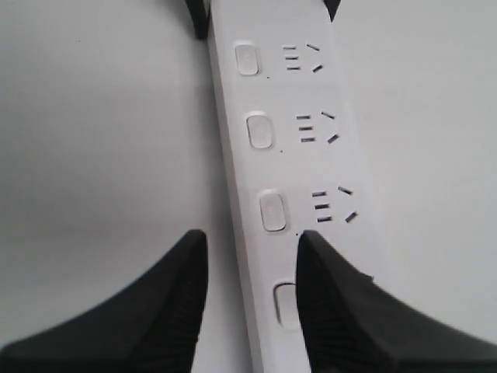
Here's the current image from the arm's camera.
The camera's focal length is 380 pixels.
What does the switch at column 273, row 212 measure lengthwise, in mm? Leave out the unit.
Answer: 18
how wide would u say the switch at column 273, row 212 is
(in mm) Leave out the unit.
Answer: 11
